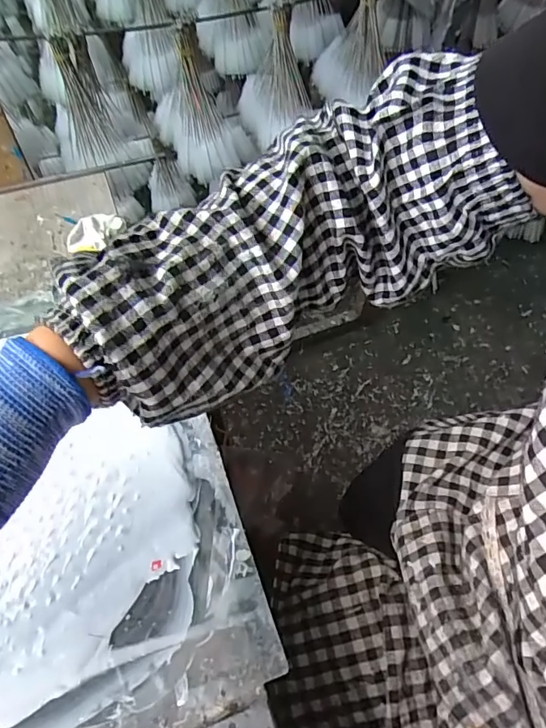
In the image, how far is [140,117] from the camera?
1226mm

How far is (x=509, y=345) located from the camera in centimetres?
124.6

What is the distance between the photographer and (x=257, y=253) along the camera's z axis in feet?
0.819

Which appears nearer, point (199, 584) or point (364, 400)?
point (199, 584)

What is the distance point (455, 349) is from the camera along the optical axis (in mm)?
1237

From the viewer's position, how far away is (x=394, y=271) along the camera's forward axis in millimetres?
296

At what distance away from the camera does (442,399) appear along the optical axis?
3.844ft

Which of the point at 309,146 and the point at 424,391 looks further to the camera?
the point at 424,391

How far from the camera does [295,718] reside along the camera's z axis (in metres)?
0.371

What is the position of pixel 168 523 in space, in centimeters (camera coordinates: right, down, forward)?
(-7.2, 11.0, 33.9)

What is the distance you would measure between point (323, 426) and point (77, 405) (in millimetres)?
936

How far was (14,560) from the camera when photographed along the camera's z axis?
320 millimetres

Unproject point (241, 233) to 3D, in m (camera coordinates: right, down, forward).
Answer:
(-0.016, -0.066, 0.247)

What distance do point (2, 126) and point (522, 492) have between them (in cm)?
55.2

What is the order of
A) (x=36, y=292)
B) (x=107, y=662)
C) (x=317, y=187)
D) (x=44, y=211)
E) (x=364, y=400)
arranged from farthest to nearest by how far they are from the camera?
(x=364, y=400), (x=44, y=211), (x=36, y=292), (x=107, y=662), (x=317, y=187)

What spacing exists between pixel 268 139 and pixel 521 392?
0.828 metres

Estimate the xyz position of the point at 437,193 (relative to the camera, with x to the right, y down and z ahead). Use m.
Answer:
(0.085, -0.089, 0.255)

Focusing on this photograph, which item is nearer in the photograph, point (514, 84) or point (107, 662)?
point (514, 84)

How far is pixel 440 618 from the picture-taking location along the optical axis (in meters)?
0.334

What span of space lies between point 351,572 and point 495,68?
36.1 centimetres

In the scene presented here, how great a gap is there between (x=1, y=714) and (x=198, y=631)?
4.57 inches

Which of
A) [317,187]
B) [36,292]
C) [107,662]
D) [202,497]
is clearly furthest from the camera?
[36,292]

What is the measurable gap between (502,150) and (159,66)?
29.67 inches
